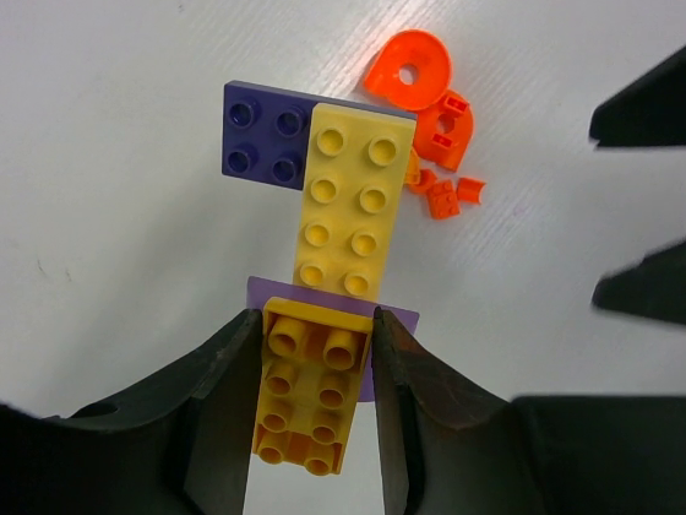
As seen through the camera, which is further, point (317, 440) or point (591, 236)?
point (591, 236)

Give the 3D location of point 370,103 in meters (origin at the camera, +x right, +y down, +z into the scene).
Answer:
(0.018, -0.098, 0.308)

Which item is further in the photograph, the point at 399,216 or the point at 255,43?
the point at 399,216

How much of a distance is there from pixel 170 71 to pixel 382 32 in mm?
133

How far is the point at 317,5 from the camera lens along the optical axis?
0.962 ft

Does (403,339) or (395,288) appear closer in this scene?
(403,339)

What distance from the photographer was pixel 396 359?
0.331ft

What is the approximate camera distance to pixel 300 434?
6.06 inches

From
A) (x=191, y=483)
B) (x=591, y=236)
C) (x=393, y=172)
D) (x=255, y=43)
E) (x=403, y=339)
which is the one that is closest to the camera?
(x=191, y=483)

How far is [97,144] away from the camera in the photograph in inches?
11.23

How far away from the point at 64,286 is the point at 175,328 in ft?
0.240

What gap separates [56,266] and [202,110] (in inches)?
5.23

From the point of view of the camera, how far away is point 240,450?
0.373ft

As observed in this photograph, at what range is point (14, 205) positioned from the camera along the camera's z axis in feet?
0.928

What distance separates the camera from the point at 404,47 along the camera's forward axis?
11.58 inches

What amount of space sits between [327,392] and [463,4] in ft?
0.892

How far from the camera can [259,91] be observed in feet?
0.493

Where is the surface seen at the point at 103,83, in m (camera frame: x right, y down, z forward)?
(-0.142, -0.103, 0.280)

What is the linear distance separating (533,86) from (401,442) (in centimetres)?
30.9

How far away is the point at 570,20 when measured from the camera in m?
0.321

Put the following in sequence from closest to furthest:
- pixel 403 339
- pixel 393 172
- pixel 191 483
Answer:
1. pixel 191 483
2. pixel 403 339
3. pixel 393 172

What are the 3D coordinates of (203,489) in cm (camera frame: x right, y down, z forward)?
(-2.5, 4.1, 8.3)

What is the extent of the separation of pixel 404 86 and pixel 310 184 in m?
0.182
